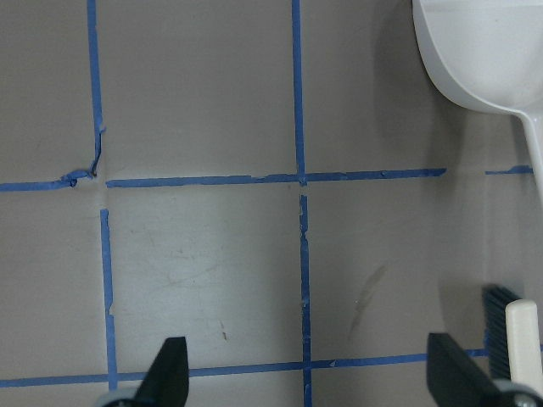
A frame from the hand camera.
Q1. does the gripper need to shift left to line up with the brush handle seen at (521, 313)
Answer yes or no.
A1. no

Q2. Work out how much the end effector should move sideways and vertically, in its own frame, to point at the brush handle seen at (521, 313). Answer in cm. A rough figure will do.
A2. 27 to the right, 10 down

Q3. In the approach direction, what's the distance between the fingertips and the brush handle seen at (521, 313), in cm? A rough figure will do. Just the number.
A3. 29

